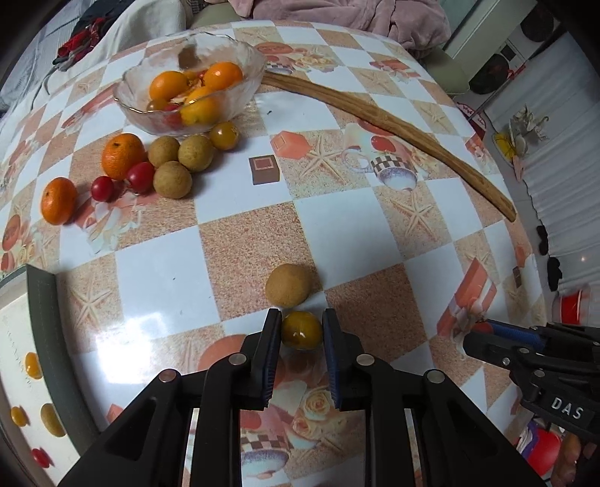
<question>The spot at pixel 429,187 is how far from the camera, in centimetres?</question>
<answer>19.0</answer>
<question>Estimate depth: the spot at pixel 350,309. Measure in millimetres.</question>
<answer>144</answer>
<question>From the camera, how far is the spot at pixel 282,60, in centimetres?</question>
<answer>20.4</answer>
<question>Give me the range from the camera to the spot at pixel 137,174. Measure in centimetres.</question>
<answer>12.0</answer>
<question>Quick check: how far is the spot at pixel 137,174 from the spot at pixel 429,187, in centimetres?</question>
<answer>24.3</answer>
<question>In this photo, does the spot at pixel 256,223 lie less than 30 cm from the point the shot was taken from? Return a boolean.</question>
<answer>true</answer>
